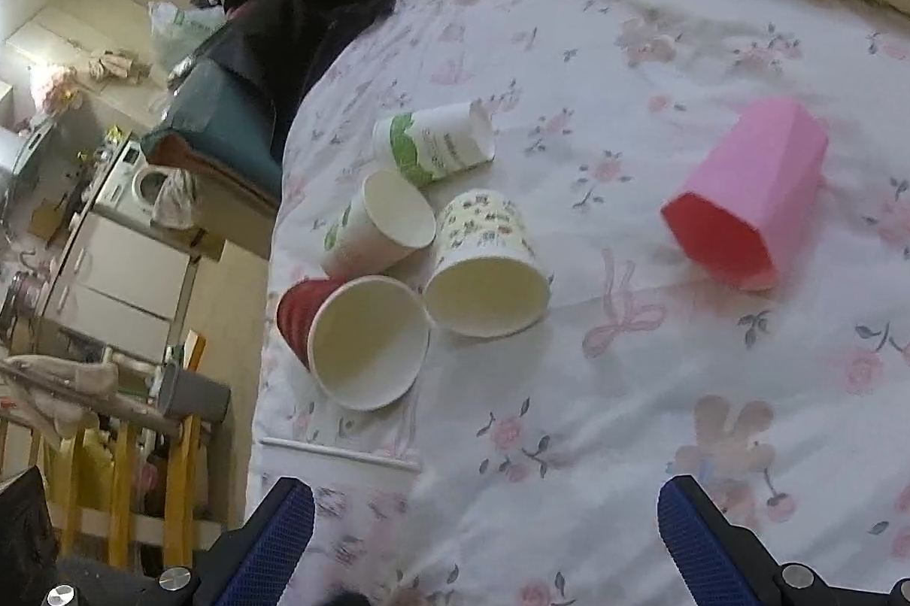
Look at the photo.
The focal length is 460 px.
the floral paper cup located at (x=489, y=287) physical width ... 6.3 centimetres.
